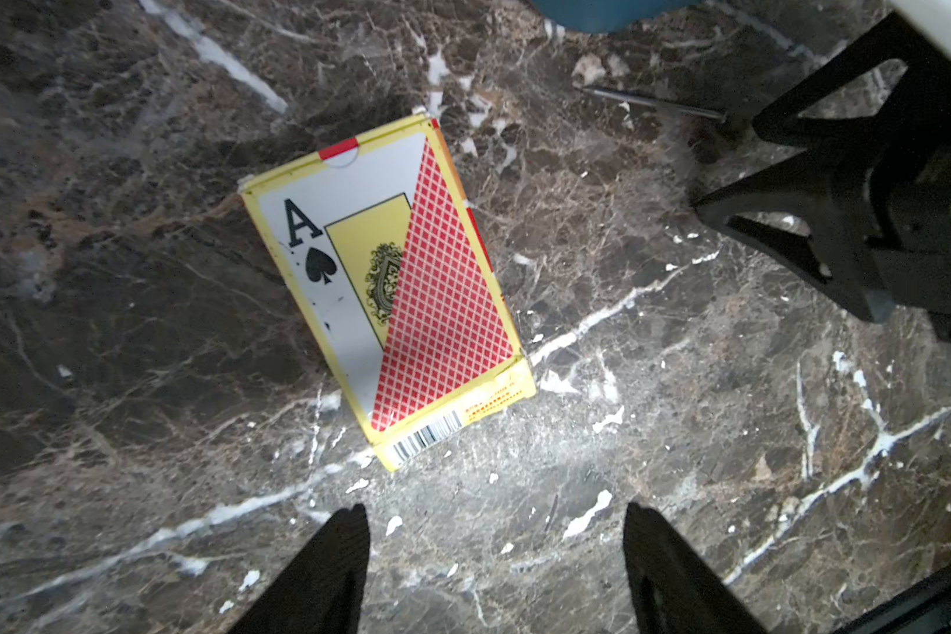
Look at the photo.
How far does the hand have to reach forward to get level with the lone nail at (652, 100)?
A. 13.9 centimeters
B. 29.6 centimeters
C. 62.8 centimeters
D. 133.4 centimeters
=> A
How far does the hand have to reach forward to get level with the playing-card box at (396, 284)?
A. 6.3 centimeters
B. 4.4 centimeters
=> A
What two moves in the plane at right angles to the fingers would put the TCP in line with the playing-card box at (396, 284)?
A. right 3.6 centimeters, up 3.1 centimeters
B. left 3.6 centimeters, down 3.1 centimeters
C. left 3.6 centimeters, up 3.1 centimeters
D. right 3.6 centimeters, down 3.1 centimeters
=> C
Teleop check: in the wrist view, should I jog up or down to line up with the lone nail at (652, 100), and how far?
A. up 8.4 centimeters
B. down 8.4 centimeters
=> A
